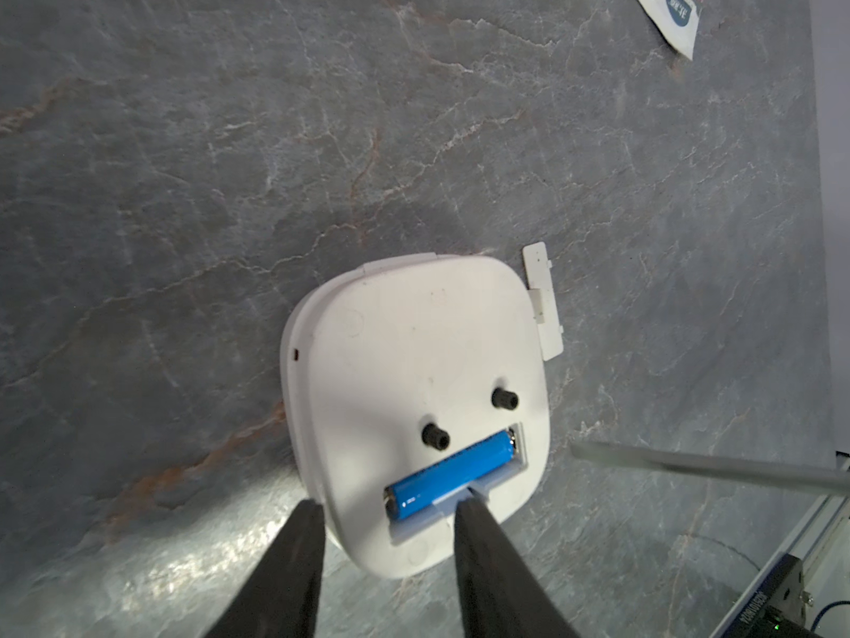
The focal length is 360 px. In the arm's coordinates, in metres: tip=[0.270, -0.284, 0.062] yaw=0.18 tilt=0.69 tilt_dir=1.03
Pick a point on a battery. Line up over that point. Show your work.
Battery: at (434, 481)
Where the gripper would land: (371, 505)
Error right in the image ≈ 0.022 m
Error up in the image ≈ 0.002 m
Image right, in the arm's axes = (cos(yaw), sin(yaw)) = (cos(0.18), sin(0.18)) = (0.984, 0.179)
Image up, in the arm's axes = (-sin(yaw), cos(yaw)) = (-0.179, 0.984)
Move = error right · image right + error up · image up = 0.022 · (0.984, 0.179) + 0.002 · (-0.179, 0.984) = (0.021, 0.006) m
Target = tip + move = (0.270, -0.284) + (0.021, 0.006) = (0.291, -0.278) m
Length of the move = √(0.021² + 0.006²) = 0.022 m
Lined up to begin with (within 0.02 m)? 0.022 ≥ 0.02, so no
